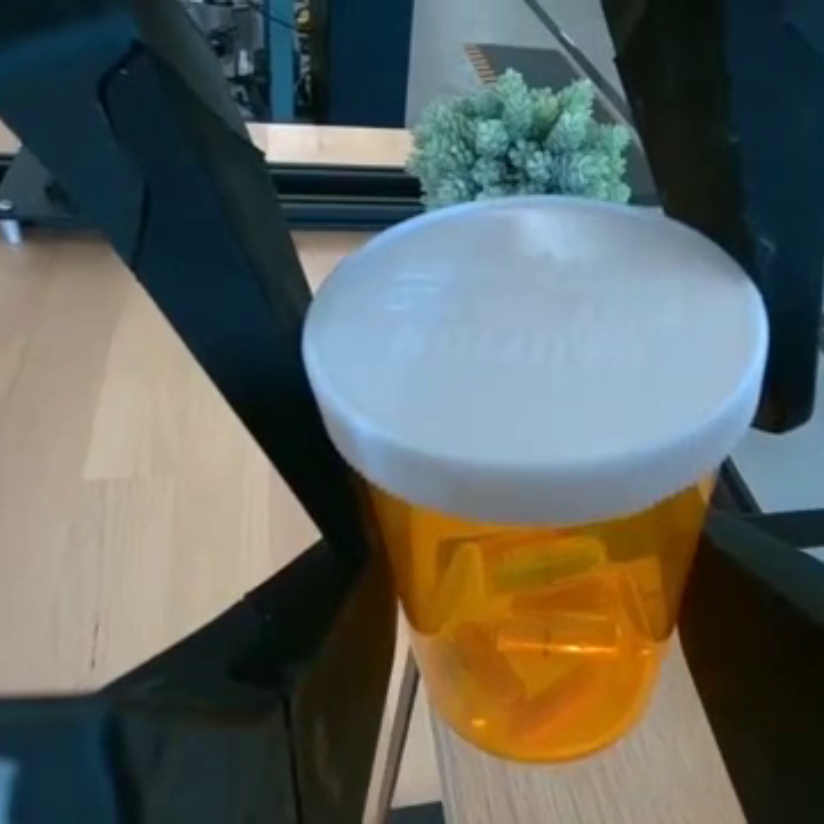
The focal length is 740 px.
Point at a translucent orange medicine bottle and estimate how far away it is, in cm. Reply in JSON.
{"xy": [536, 333], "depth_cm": 8.1}
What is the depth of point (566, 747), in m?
0.10
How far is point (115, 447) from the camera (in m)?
0.40
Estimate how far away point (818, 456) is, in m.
1.69
